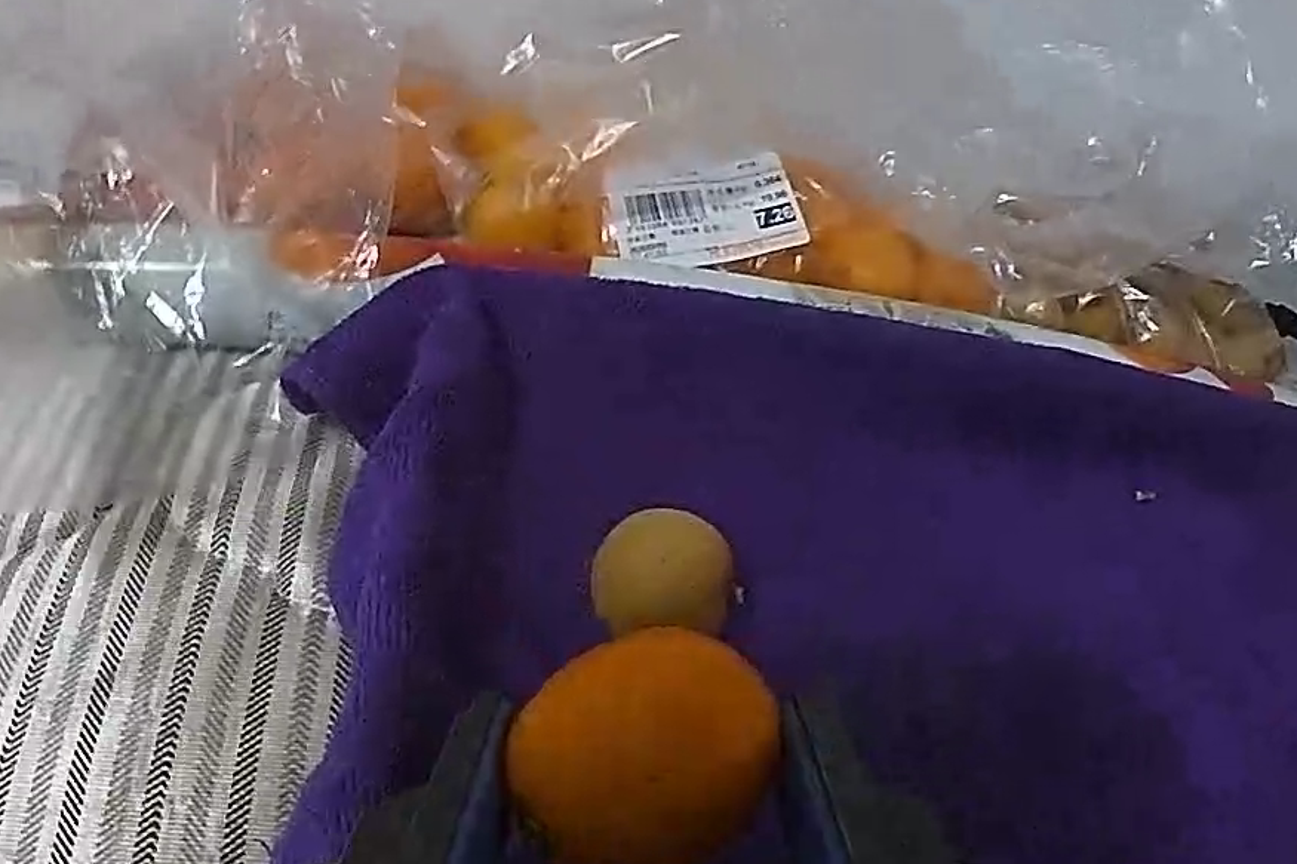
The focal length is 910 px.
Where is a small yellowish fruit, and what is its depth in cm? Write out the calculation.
Position in the image: (661, 568)
Opposite edges: (590, 573), (734, 571)
Apparent size = sqrt((734 - 590)^2 + (573 - 571)^2) = 144 px
True size: about 2.6 cm
Distance from the camera = focal length * true size / apparent size = 910 * 2.6 / 144 = 16.4 cm
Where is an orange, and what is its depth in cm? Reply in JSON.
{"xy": [645, 752], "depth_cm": 10.2}
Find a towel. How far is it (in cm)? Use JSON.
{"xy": [1030, 525], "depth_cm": 22.5}
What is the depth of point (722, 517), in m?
0.20
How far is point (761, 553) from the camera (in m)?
0.20
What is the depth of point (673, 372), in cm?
20.9
